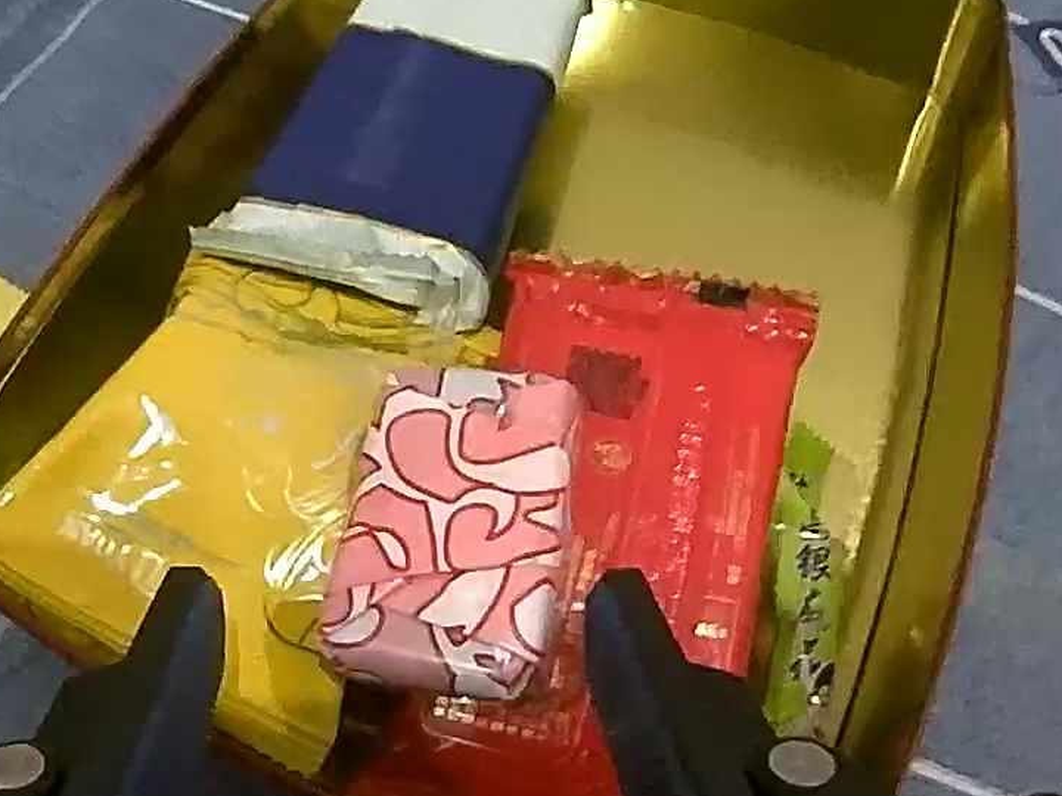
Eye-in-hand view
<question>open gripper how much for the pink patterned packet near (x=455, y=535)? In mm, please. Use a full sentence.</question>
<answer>The width across the pink patterned packet near (x=455, y=535) works out to 33 mm.</answer>
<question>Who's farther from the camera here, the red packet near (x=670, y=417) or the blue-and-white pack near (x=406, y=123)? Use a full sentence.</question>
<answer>For the red packet near (x=670, y=417) versus the blue-and-white pack near (x=406, y=123), the deeper object is the blue-and-white pack.</answer>
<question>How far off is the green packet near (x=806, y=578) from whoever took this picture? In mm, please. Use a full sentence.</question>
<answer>Relative to the camera, the green packet near (x=806, y=578) sits at a depth of 151 mm.</answer>
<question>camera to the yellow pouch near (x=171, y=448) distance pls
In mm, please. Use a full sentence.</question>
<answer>The z-distance from the camera to the yellow pouch near (x=171, y=448) is 152 mm.</answer>
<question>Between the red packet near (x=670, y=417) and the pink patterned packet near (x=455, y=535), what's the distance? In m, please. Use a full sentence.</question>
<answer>The straight-line distance between the red packet near (x=670, y=417) and the pink patterned packet near (x=455, y=535) is 0.054 m.</answer>
